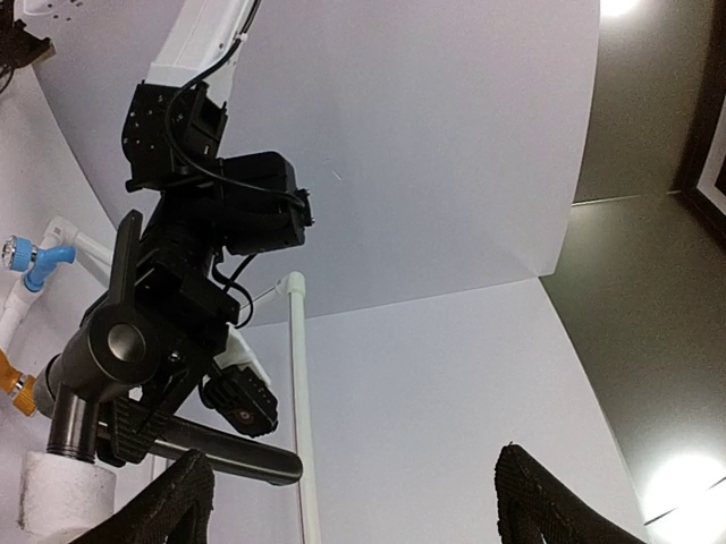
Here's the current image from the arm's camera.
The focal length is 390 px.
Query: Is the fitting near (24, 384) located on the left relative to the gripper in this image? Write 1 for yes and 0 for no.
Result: 1
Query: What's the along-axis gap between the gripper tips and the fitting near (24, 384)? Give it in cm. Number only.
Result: 13.2
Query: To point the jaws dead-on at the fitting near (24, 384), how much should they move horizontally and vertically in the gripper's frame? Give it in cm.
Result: 31.5 to the left, 12.6 down
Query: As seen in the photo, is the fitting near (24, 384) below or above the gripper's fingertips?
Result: above
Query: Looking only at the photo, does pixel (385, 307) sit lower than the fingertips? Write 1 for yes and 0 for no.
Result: 0
